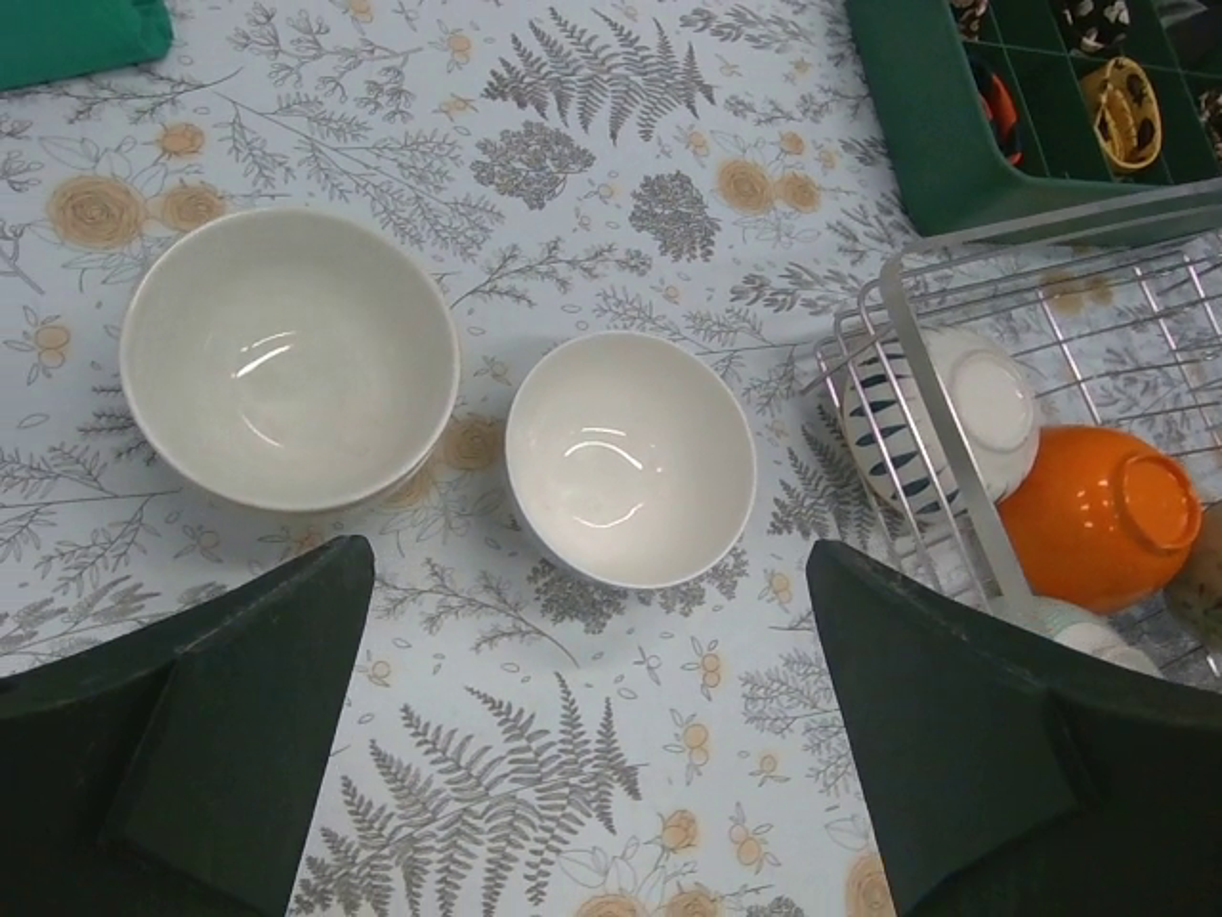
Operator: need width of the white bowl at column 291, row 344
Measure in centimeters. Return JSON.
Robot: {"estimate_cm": 11.5}
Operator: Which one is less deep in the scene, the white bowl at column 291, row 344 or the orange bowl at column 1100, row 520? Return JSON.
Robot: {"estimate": "white bowl"}
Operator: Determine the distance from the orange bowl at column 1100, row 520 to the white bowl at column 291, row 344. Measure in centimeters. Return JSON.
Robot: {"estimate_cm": 41.3}
